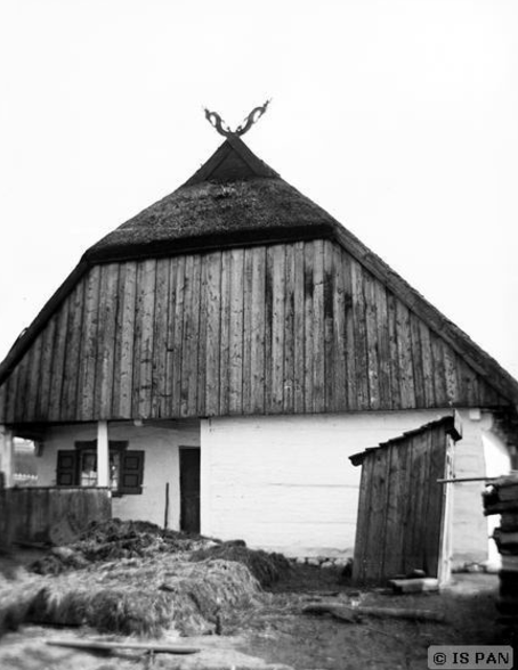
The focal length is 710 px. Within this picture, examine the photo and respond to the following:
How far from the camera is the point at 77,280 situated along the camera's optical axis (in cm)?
1541

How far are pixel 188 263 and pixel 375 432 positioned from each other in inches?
206

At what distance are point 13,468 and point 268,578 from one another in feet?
27.1

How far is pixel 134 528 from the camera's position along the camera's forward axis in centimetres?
1156

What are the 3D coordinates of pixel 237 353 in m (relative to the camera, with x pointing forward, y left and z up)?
(13.69, 0.41, -0.36)

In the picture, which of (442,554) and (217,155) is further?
(217,155)

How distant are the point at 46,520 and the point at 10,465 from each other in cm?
238

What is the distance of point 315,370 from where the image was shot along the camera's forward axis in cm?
1308

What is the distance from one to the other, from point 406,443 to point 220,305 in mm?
5492

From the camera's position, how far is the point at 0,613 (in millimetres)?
2289

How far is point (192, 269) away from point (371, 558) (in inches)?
285

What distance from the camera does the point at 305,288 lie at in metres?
13.7

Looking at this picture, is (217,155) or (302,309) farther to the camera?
(217,155)

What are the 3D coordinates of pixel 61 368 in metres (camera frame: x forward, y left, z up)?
(14.94, 4.20, -0.71)

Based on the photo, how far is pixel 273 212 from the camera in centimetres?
1460

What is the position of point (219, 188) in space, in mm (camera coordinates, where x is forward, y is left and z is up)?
(16244, 906, 3376)

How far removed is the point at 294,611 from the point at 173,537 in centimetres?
401

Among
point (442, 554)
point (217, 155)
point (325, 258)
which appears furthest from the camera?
point (217, 155)

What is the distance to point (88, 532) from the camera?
1124 centimetres

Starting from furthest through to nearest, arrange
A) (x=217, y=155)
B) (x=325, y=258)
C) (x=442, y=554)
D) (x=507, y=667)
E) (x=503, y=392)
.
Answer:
(x=217, y=155) > (x=325, y=258) > (x=503, y=392) > (x=442, y=554) > (x=507, y=667)

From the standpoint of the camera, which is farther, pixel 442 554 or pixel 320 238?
pixel 320 238

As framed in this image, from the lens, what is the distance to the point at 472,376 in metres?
12.0

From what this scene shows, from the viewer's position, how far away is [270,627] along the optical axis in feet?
22.2
